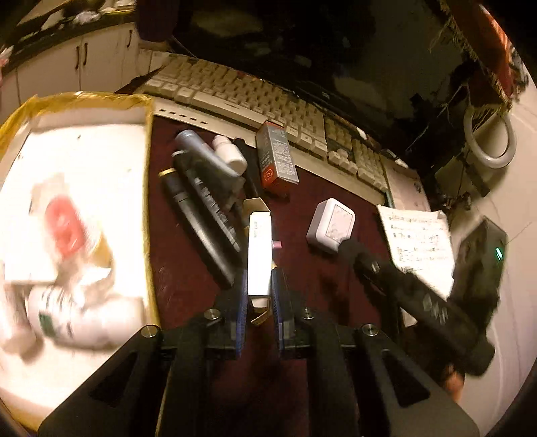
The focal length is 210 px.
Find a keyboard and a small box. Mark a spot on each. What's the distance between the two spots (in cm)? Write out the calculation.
Keyboard: at (241, 97), depth ≈ 25.5 cm
Small box: at (278, 172), depth ≈ 20.1 cm
Difference across the image ≈ 13.3 cm
Depth difference = 25.5 - 20.1 = 5.4 cm
Total distance = √(difference across the image² + depth difference²) = √(13.3² + 5.4²) = 14.4 cm
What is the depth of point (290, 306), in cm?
8.4
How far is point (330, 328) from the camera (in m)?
0.068
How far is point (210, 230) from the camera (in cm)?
15.6
